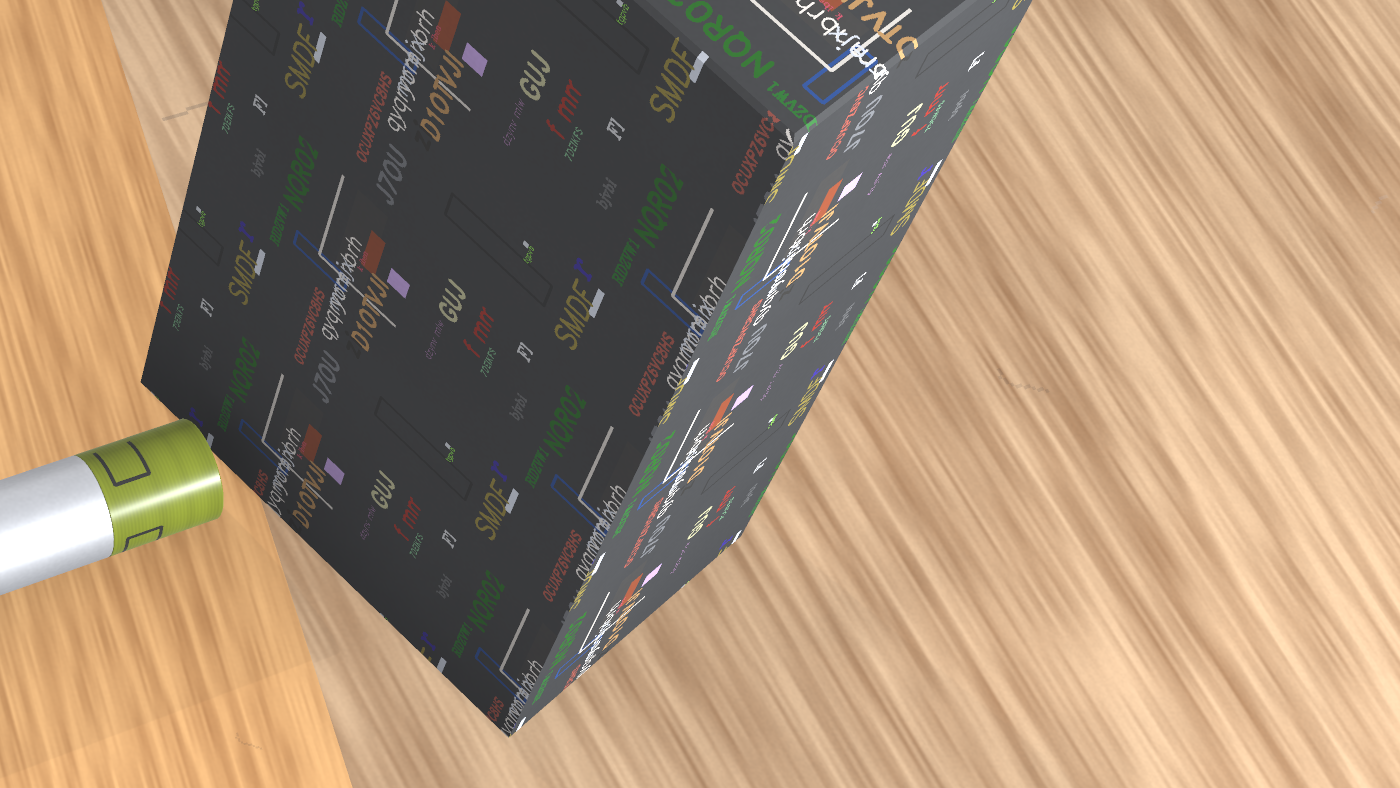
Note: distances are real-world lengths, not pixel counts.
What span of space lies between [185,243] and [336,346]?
35mm

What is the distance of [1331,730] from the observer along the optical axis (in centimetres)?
64.8

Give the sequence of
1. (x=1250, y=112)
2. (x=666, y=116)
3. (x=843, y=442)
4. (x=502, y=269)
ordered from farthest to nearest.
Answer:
1. (x=1250, y=112)
2. (x=843, y=442)
3. (x=502, y=269)
4. (x=666, y=116)

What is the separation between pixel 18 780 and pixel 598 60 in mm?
176

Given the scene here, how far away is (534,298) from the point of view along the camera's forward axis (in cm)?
52.0

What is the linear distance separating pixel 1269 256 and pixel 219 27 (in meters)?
0.214

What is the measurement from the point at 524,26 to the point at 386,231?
0.209ft

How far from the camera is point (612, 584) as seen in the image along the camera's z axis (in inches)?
22.66

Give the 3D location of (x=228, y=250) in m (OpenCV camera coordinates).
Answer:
(-0.077, -0.023, 0.573)

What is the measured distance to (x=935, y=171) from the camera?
54.0cm

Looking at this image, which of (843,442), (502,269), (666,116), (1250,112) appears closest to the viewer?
(666,116)

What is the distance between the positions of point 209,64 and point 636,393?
179 mm

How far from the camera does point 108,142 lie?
2.120 feet

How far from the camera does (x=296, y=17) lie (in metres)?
0.522

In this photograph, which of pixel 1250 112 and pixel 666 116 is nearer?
pixel 666 116

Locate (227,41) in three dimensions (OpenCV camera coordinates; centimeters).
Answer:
(-7.3, -5.4, 53.8)

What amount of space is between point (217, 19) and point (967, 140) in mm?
150

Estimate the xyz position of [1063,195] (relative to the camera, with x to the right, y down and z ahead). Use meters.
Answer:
(0.073, -0.040, 0.700)

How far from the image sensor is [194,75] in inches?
25.97

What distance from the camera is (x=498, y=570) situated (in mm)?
572

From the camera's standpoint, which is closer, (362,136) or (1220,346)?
(362,136)

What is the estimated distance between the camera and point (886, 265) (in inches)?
22.14

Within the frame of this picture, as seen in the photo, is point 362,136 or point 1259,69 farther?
point 1259,69
